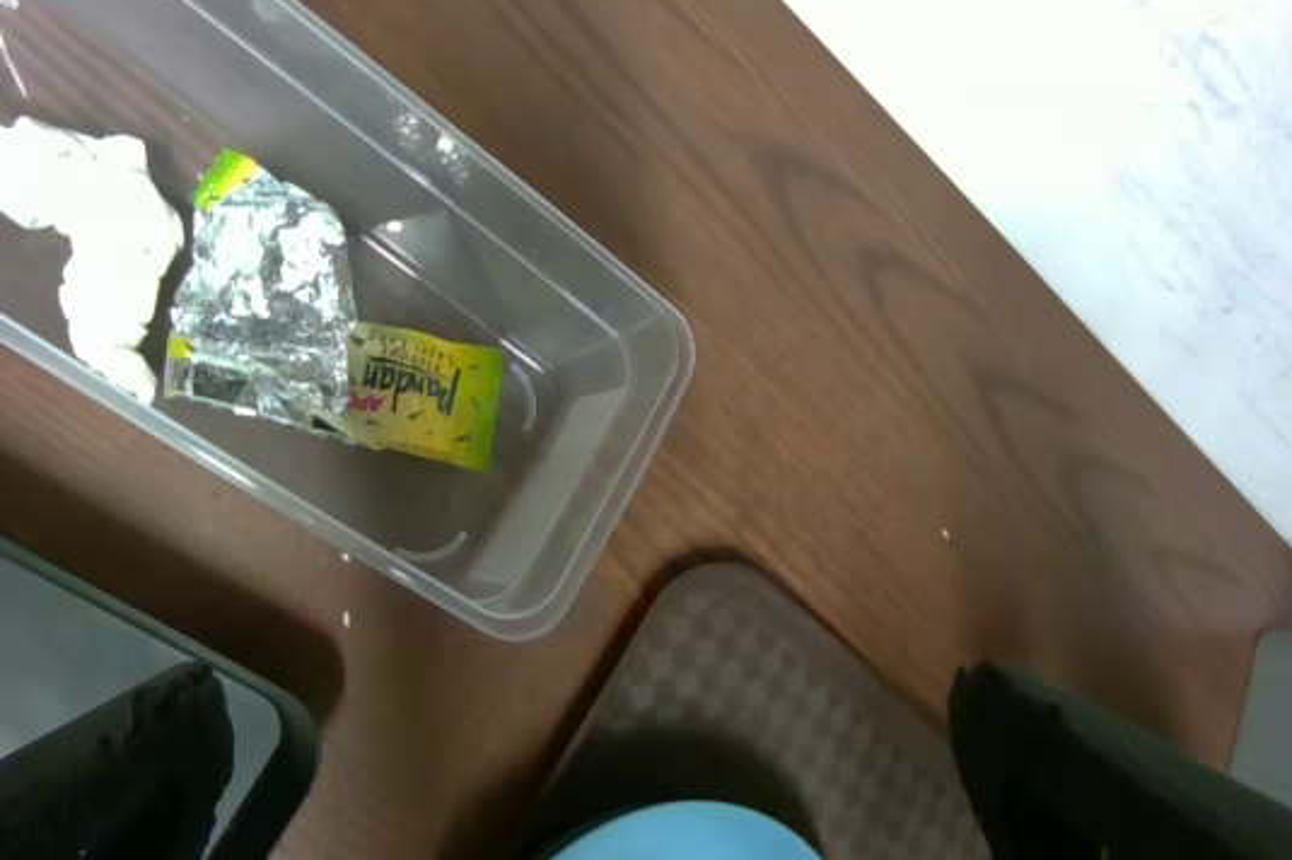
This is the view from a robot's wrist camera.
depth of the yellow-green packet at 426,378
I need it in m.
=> 0.333 m
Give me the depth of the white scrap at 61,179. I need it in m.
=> 0.271 m
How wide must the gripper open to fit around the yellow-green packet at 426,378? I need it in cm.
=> 6.2 cm
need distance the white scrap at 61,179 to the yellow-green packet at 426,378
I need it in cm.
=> 14.7 cm
